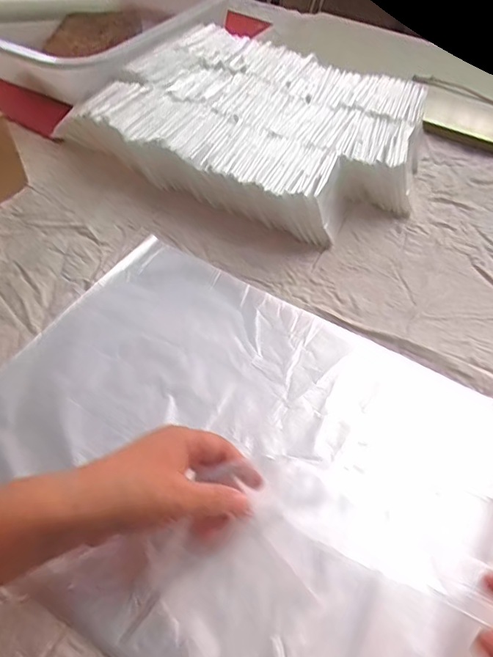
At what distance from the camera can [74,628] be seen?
1.063ft

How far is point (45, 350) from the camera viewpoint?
44.5 centimetres

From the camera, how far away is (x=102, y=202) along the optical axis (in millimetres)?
572

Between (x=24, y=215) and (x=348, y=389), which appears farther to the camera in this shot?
(x=24, y=215)

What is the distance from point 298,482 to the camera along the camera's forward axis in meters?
0.378

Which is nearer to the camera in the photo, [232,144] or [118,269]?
[118,269]

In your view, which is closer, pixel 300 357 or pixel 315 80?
pixel 300 357

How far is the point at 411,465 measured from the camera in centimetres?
39.6

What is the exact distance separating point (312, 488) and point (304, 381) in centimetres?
9.3

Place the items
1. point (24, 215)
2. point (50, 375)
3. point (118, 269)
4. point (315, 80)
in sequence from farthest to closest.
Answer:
point (315, 80)
point (24, 215)
point (118, 269)
point (50, 375)

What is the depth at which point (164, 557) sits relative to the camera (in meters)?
0.336

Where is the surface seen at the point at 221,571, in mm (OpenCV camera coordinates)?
(-16, 157, 342)

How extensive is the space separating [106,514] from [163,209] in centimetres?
36.7

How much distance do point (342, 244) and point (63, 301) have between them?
282 mm

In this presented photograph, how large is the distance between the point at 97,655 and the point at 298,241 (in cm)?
39.6

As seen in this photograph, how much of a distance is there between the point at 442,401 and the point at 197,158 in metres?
0.334

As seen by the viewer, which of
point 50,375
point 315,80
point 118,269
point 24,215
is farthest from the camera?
point 315,80

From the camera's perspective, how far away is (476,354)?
0.465m

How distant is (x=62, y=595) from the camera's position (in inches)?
13.13

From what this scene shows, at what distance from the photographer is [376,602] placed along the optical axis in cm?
32.7

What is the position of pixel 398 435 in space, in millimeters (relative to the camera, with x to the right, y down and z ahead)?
(118, 84, 411)

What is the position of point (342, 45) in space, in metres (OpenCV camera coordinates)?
(0.144, -0.427, 0.796)

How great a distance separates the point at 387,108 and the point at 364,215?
0.436 feet
